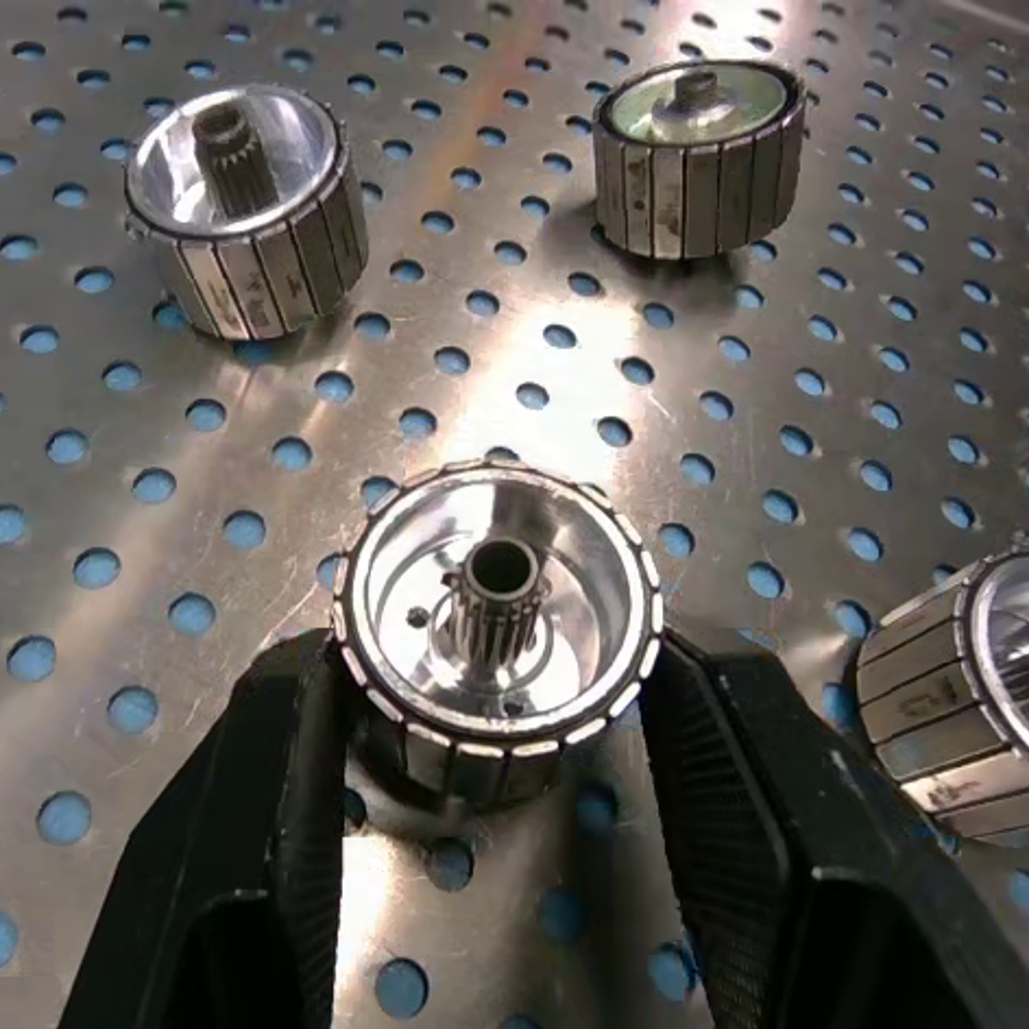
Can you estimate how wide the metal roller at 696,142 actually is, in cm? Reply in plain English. Roughly 3.6 cm.
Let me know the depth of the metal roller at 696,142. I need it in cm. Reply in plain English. 14.9 cm, roughly.
